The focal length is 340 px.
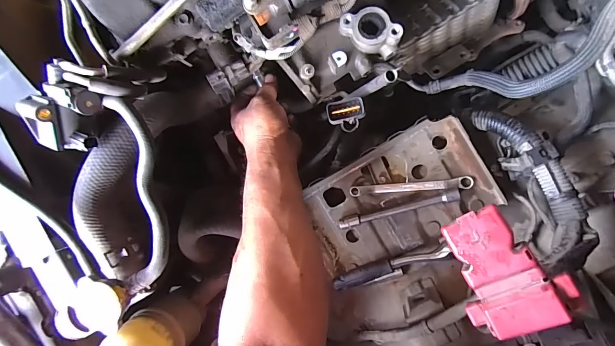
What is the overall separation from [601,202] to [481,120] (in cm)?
17.0

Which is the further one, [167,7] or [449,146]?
[449,146]

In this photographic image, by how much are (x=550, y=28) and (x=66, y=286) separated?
76.6cm

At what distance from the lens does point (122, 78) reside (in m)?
0.33

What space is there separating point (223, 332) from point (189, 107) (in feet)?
0.91

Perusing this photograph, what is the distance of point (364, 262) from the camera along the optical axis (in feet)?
1.68

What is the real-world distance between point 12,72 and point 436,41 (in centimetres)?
50.5

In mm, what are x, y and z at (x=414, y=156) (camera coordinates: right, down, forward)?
(151, -24, 483)

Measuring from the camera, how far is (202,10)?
332 millimetres

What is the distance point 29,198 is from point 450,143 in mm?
497

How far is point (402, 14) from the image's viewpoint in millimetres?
484

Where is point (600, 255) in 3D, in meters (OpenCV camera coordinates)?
(0.342, 0.096, 0.402)

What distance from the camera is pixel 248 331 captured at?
1.015 ft

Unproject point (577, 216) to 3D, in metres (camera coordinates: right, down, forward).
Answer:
(0.295, 0.047, 0.377)

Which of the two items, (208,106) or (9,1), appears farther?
(208,106)

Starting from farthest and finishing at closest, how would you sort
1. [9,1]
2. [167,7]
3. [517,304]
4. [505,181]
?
1. [505,181]
2. [9,1]
3. [167,7]
4. [517,304]

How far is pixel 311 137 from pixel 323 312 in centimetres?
30.3

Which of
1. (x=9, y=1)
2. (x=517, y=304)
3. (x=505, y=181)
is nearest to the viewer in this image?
(x=517, y=304)

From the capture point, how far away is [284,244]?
352mm

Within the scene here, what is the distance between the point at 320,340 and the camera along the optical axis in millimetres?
333

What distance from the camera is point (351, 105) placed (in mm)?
402

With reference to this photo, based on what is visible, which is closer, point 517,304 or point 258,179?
point 517,304

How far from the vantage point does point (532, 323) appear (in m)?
0.26
